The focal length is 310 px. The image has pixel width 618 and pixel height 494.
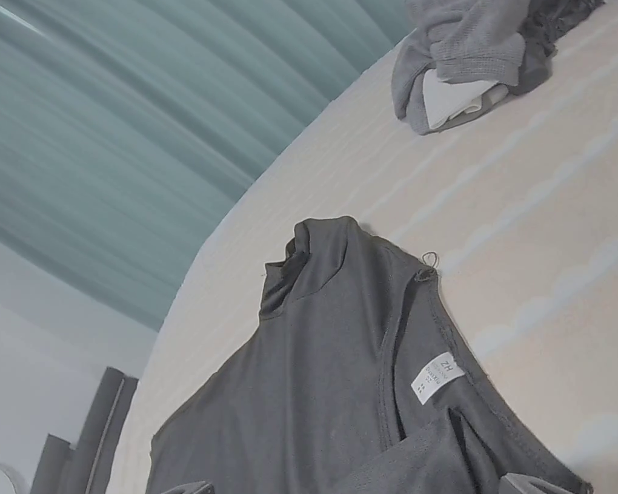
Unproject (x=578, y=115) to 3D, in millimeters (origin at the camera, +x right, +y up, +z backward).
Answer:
(211, 123, -201)

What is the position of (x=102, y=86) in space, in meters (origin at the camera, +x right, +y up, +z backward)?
(-1.068, 0.874, -1.462)

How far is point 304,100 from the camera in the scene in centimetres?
152.4

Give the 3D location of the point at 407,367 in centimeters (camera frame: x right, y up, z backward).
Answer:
(6.1, -7.4, -17.9)

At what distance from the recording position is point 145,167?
1739 millimetres

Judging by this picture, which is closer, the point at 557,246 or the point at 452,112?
the point at 557,246

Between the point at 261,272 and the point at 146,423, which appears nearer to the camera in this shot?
the point at 261,272

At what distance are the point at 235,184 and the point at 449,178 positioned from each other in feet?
5.357

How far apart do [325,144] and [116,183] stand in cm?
154.7

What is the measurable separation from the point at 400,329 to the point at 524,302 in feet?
0.278

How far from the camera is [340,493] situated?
15.1 cm

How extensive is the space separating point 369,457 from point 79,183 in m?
2.231

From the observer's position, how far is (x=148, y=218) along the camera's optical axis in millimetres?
1929

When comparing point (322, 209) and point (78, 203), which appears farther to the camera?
point (78, 203)

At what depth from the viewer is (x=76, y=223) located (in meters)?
1.913

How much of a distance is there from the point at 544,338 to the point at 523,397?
3.4cm

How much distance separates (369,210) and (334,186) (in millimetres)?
169

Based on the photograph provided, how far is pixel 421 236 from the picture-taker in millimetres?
263

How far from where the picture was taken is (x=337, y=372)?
0.759 ft

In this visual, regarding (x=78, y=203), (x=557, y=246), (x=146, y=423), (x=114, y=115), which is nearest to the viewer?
(x=557, y=246)

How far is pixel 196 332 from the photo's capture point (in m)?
0.703

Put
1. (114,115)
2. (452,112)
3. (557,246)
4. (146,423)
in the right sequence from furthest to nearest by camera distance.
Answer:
(114,115) > (146,423) > (452,112) > (557,246)

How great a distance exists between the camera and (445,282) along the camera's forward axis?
0.210 m
